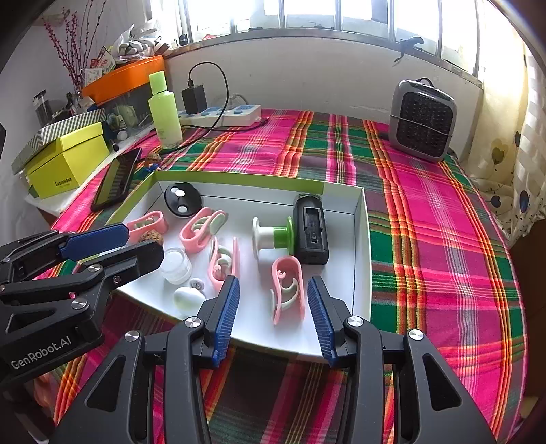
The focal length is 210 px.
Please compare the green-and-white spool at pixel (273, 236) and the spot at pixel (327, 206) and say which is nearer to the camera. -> green-and-white spool at pixel (273, 236)
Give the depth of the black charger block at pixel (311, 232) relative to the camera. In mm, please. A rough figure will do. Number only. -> 165
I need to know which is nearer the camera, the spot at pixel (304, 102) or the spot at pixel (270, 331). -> spot at pixel (270, 331)
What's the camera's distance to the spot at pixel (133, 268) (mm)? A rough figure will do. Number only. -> 90
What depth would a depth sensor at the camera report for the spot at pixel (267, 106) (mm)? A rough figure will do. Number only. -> 517
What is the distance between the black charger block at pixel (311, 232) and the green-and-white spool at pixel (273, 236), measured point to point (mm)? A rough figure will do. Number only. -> 30
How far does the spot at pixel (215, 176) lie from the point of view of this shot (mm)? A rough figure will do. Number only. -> 210
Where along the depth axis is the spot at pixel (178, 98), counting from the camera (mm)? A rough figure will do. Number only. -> 544
